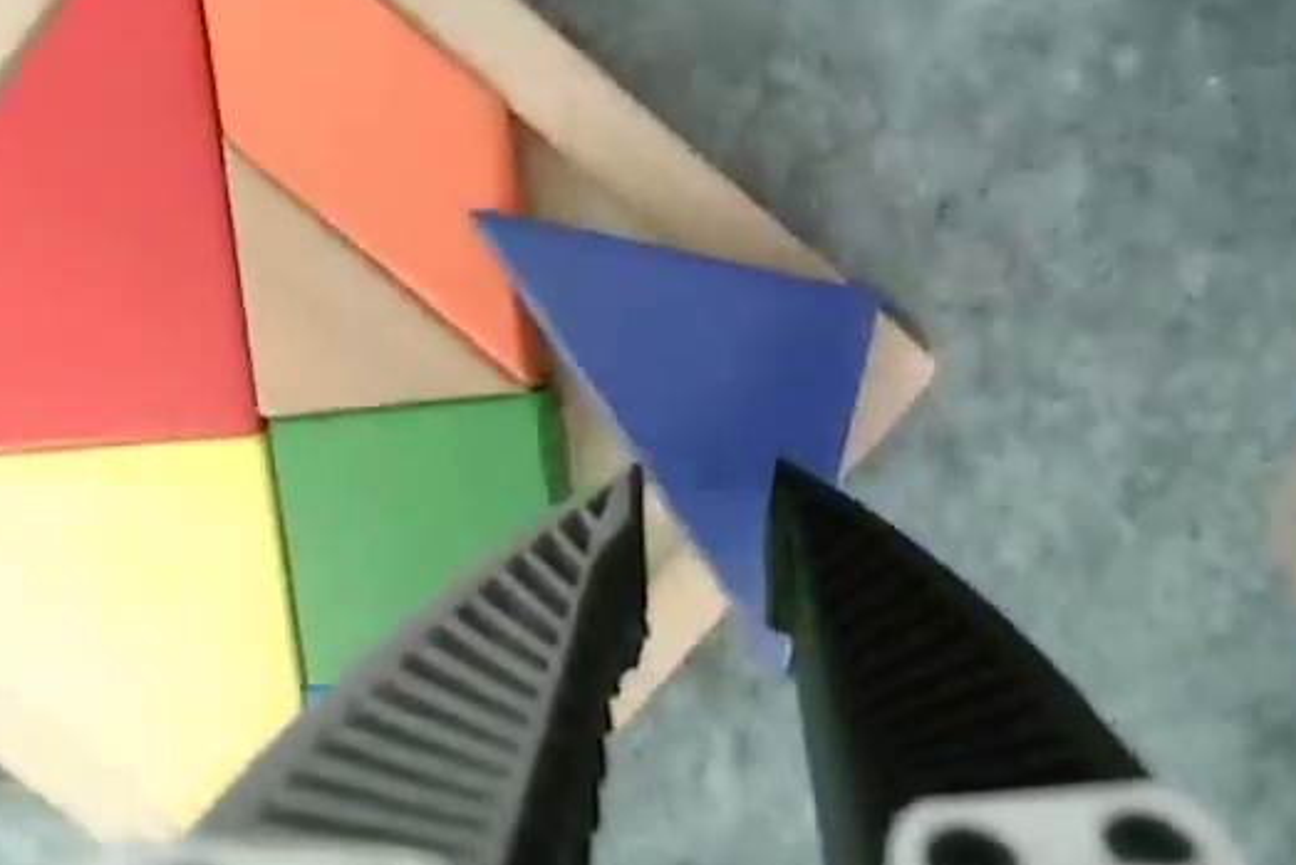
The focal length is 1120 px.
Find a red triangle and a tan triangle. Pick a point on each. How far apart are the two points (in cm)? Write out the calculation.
Red triangle: pixel (112, 296), depth ~ 12.9 cm
Tan triangle: pixel (343, 340), depth ~ 12.9 cm
Difference across the image ~ 2.6 cm
Depth difference = 12.9 - 12.9 = 0.0 cm
Distance = sqrt(difference across the image**2 + depth difference**2) = sqrt(2.6**2 + 0.0**2) = 2.6 cm
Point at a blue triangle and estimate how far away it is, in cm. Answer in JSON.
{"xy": [722, 365], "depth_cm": 12.6}
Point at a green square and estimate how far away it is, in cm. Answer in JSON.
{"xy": [397, 494], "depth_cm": 13.3}
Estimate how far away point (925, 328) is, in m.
0.131
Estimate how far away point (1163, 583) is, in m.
0.136
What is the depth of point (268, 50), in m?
0.121
